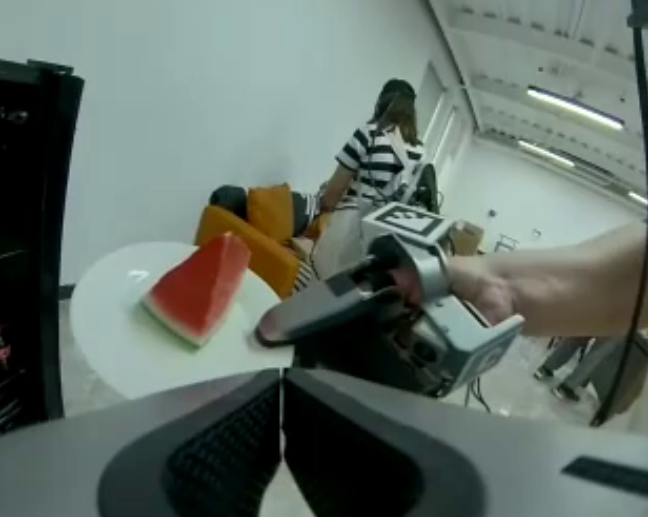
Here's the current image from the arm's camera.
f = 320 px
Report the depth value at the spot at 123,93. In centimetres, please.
101.6
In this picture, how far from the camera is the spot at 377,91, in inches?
97.8
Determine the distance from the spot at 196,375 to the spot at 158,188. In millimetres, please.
1478
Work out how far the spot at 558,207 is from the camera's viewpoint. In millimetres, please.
4788
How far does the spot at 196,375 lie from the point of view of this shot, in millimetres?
180
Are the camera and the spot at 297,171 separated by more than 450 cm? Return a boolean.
False
